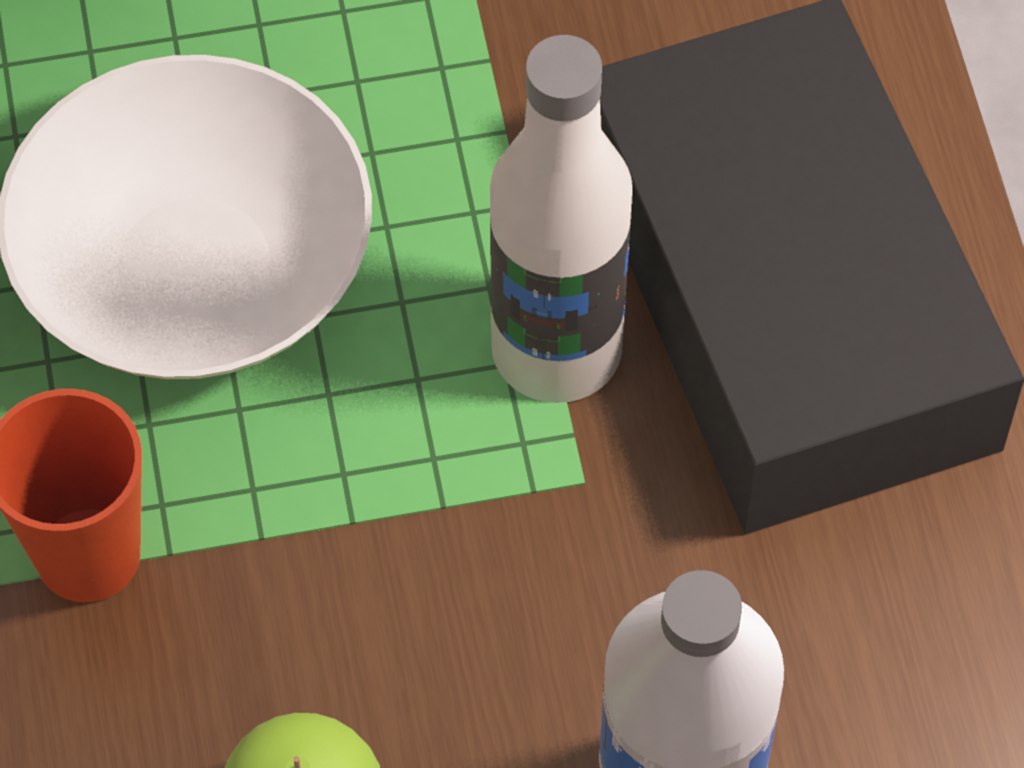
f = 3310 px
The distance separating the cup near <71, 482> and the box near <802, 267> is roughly 0.33 m.
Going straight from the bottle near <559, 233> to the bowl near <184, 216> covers 0.24 m.
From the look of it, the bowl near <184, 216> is 1.54 m from the camera.
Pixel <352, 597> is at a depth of 1.46 m.
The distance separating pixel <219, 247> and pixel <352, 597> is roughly 0.19 m.
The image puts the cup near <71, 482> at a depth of 1.45 m.
